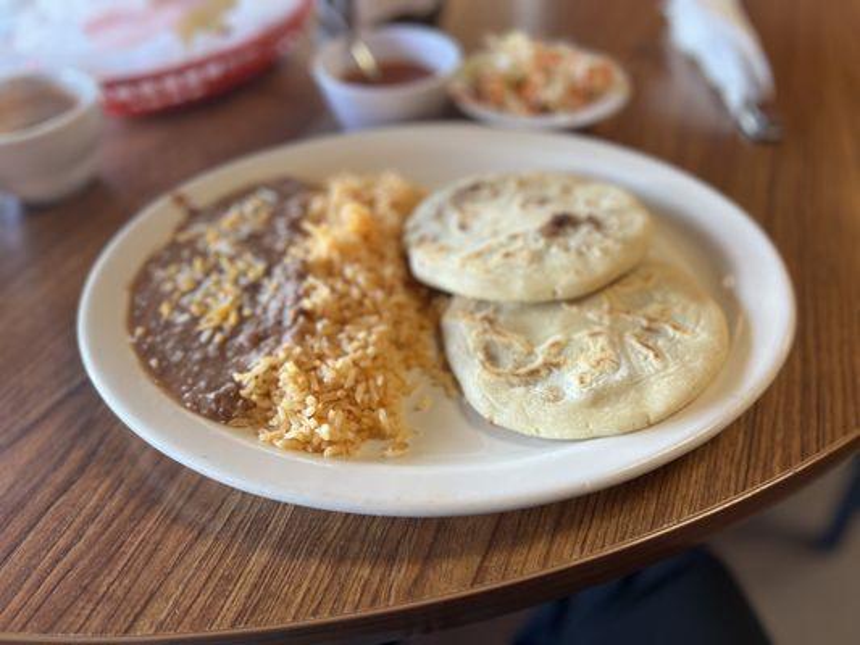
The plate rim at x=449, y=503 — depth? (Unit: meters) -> ~0.461m
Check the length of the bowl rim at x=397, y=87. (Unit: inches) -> ~3.6in
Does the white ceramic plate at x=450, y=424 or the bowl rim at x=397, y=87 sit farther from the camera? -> the bowl rim
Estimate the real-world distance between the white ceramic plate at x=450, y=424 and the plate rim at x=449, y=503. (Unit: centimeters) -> ~6.0cm
